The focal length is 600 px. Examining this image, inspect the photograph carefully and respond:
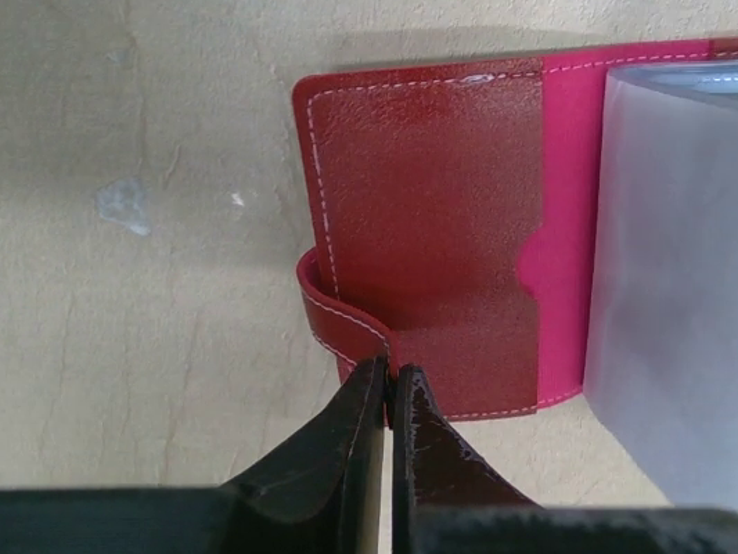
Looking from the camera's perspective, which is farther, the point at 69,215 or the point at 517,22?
the point at 69,215

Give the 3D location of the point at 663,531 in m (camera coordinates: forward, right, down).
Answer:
(0.031, 0.016, 0.014)

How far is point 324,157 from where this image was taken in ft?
0.470

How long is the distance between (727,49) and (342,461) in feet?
0.430

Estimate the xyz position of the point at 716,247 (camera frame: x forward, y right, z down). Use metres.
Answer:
(0.119, 0.074, -0.006)

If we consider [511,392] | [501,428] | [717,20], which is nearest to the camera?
[717,20]

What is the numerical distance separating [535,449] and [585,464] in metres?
0.020

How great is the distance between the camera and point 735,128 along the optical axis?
0.361ft

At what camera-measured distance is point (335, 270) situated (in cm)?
15.7

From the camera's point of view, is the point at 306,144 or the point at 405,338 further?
the point at 405,338

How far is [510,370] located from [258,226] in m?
0.084

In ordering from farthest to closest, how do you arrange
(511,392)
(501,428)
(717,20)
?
(501,428)
(511,392)
(717,20)

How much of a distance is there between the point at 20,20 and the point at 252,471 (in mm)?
135

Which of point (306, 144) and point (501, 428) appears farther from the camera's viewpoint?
point (501, 428)

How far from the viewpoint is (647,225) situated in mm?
136

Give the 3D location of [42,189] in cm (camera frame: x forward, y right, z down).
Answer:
(17.8, -9.3, -2.5)

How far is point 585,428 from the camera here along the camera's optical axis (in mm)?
198

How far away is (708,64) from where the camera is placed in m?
0.133

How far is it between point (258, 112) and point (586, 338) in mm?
111

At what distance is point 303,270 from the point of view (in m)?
0.158

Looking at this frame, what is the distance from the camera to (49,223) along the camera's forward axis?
0.603 ft

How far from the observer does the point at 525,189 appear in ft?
0.479
